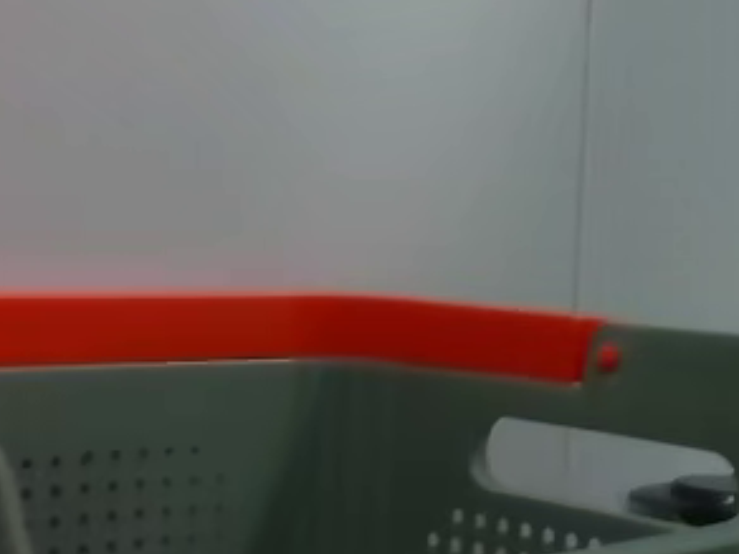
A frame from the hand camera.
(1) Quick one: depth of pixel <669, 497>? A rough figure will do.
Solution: Depth: 61 centimeters.
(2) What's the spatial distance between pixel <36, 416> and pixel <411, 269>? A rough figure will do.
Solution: approx 17 centimeters
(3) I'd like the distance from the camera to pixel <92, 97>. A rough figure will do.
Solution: 53 centimeters or so.
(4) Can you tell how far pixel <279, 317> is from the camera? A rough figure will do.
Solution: Roughly 57 centimeters from the viewpoint.
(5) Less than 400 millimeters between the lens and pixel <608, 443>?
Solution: No.
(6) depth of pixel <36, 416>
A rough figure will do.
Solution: It's about 51 centimeters away.
